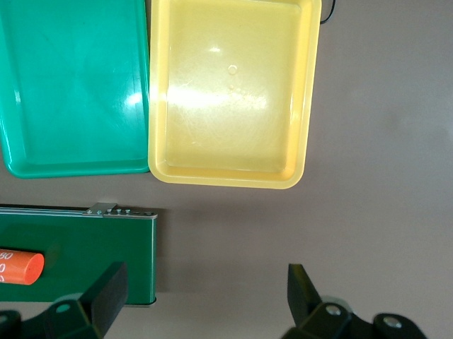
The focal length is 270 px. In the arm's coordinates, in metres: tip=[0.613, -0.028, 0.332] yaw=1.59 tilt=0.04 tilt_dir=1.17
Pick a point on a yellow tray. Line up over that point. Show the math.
Yellow tray: at (233, 60)
Where the gripper would land: (213, 181)
Error right in the image ≈ 0.040 m
Error up in the image ≈ 0.204 m
Image right, in the arm's axes = (cos(yaw), sin(yaw)) = (cos(1.59), sin(1.59)) = (-0.019, 1.000)
Image up, in the arm's axes = (-sin(yaw), cos(yaw)) = (-1.000, -0.019)
Move = error right × image right + error up × image up = 0.040 × (-0.019, 1.000) + 0.204 × (-1.000, -0.019) = (-0.205, 0.036) m
Goal = tip + move = (0.613, -0.028) + (-0.205, 0.036) = (0.408, 0.008) m
Distance to move = √((-0.205)² + 0.036²) = 0.208 m
Lined up before moving (within 0.02 m)? 0.208 ≥ 0.02, so no
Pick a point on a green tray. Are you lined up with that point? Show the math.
Green tray: at (74, 63)
Where the gripper would land: (213, 181)
Error right in the image ≈ -0.225 m
Error up in the image ≈ 0.202 m
Image right, in the arm's axes = (cos(yaw), sin(yaw)) = (cos(1.59), sin(1.59)) = (-0.019, 1.000)
Image up, in the arm's axes = (-sin(yaw), cos(yaw)) = (-1.000, -0.019)
Move = error right × image right + error up × image up = -0.225 × (-0.019, 1.000) + 0.202 × (-1.000, -0.019) = (-0.198, -0.229) m
Goal = tip + move = (0.613, -0.028) + (-0.198, -0.229) = (0.415, -0.257) m
Distance to move = √((-0.198)² + (-0.229)²) = 0.303 m
Lined up (within 0.02 m)? 0.303 ≥ 0.02, so no
